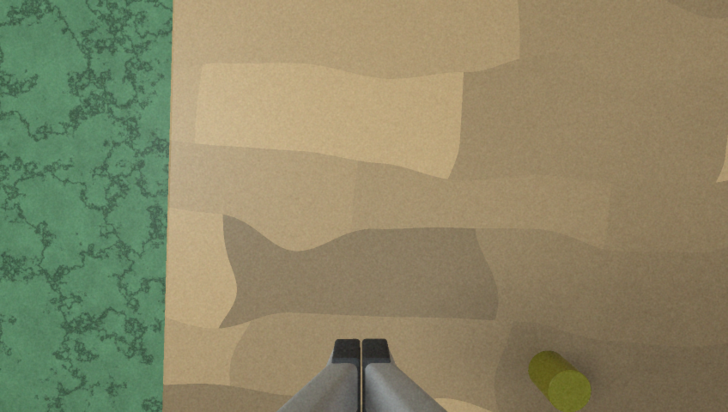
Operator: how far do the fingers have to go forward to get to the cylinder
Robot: 6.1 centimeters.
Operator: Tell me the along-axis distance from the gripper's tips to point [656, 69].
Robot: 8.5 centimeters.
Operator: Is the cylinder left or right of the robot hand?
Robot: Right.
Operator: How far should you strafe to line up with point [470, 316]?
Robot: Right 6.4 centimeters.
